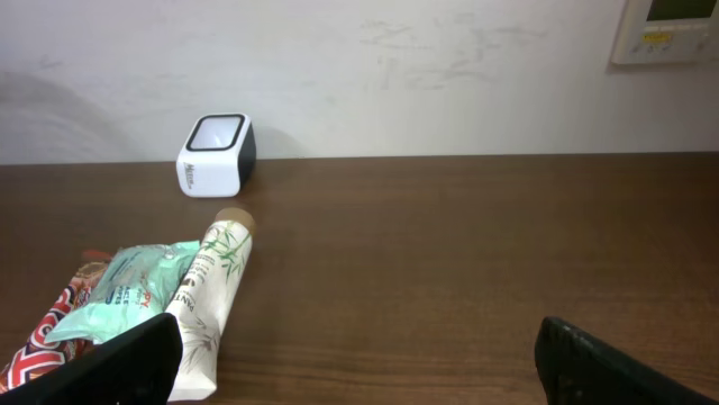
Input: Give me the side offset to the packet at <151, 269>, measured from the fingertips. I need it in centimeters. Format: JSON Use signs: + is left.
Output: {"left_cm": 18}
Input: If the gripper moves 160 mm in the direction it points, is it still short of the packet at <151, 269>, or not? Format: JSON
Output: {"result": true}
